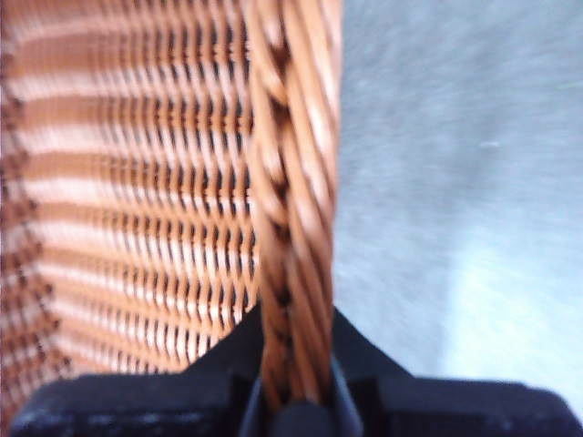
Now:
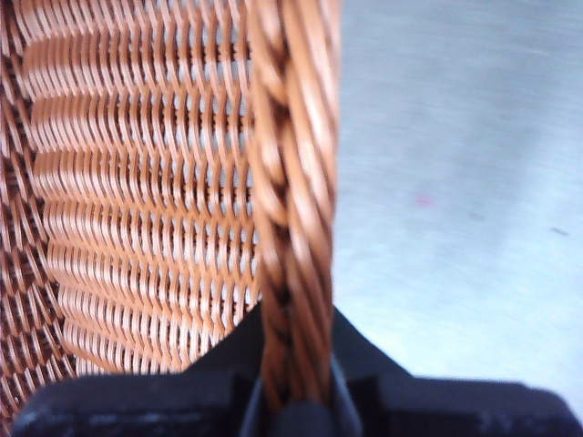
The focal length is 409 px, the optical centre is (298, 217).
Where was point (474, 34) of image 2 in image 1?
[358, 128]
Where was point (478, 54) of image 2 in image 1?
[375, 162]
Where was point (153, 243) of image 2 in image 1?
moved
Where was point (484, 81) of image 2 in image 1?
[396, 208]
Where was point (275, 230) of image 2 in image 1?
moved
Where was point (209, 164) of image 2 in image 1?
moved
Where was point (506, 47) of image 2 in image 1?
[423, 143]
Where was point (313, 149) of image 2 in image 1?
moved
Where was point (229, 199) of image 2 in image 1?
moved
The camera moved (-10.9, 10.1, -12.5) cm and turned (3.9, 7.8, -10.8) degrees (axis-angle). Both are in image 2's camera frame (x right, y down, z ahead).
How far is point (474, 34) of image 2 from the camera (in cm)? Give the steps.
In image 1: (358, 128)
Lens distortion: small
Without the rotation = (358, 128) rotated by (-3.9, -7.8, 10.8) degrees = (314, 165)
Disparity in x = 314 - 474 = -160 px
Pixels from centre = 314 - 298 = 16 px
Depth = (focal length * move right - pixels from centre * move ahead) / disparity = (409 * (-10.9) - 16 * (-12.5)) / (-160) = (-4458.1 - (-200)) / (-160) = -4258.1 / (-160) = 26.6 cm
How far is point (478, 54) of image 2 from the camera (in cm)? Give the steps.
In image 1: (375, 162)
Lens distortion: small
Without the rotation = (375, 162) rotated by (-3.9, -7.8, 10.8) degrees = (325, 201)
Disparity in x = 325 - 478 = -153 px
Pixels from centre = 325 - 298 = 27 px
Depth = (focal length * move right - pixels from centre * move ahead) / disparity = (409 * (-10.9) - 27 * (-12.5)) / (-153) = (-4458.1 - (-337.5)) / (-153) = -4120.6 / (-153) = 26.9 cm
